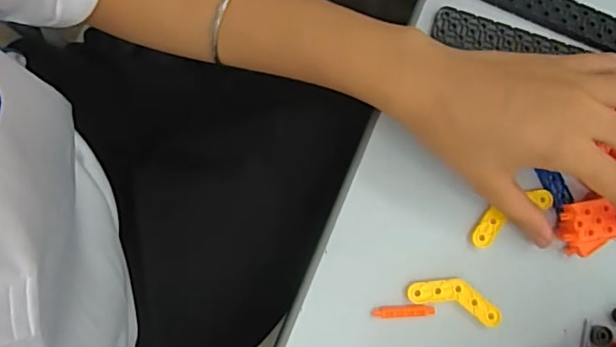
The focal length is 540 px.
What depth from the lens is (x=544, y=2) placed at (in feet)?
1.15

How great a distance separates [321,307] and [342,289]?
0.02 metres

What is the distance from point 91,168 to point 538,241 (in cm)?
33.0

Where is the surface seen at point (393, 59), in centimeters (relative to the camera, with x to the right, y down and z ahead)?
(4.6, -6.1, 28.6)

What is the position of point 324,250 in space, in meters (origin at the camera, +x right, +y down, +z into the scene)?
(0.010, 0.047, 0.331)

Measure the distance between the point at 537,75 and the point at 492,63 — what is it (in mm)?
25

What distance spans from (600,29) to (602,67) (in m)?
0.08

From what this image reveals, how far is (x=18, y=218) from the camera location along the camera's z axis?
24.9 cm

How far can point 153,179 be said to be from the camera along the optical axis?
16.71 inches

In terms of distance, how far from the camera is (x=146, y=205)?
42.6 cm

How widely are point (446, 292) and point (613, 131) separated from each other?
132 millimetres

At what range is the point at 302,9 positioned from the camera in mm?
303

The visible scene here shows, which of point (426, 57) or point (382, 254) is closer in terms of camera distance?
point (426, 57)

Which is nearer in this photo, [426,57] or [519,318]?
[426,57]

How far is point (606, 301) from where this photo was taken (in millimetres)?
332

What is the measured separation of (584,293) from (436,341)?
100mm

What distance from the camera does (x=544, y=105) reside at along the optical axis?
269mm

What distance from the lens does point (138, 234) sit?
1.409 feet

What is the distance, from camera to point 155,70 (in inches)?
18.54

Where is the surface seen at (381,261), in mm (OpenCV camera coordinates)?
(46, 54, 331)
